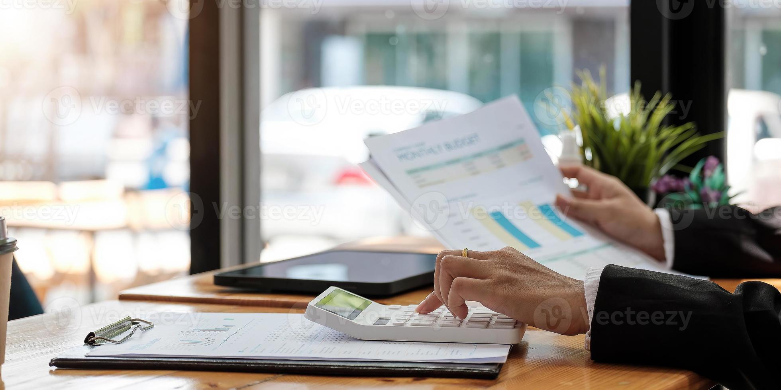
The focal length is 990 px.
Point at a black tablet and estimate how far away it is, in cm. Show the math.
Position in the image: (337, 272)
Edge pixels: (214, 278), (432, 269)
Size in the image = √((432 - 214)² + (278 - 269)²) = 218 px
True size ≈ 19.7 cm
Depth = focal length · true size / size in the image = 990 · 19.7 / 218 = 89.5 cm
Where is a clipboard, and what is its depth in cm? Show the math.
Position in the image: (255, 363)
Edge pixels: (55, 357), (496, 376)
Size in the image = √((496 - 55)² + (376 - 357)²) = 441 px
True size ≈ 27.3 cm
Depth = focal length · true size / size in the image = 990 · 27.3 / 441 = 61.3 cm
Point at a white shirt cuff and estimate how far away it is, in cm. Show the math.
Position in the image: (591, 296)
Edge pixels: (586, 350), (593, 267)
Size in the image = √((593 - 586)² + (350 - 267)²) = 83 px
True size ≈ 5.6 cm
Depth = focal length · true size / size in the image = 990 · 5.6 / 83 = 66.8 cm
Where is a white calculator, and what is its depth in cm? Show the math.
Position in the image: (409, 320)
Edge pixels: (307, 310), (522, 333)
Size in the image = √((522 - 307)² + (333 - 310)²) = 216 px
True size ≈ 14.6 cm
Depth = focal length · true size / size in the image = 990 · 14.6 / 216 = 66.9 cm
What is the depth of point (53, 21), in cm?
127.2
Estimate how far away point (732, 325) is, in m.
0.629
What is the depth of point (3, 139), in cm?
117.3
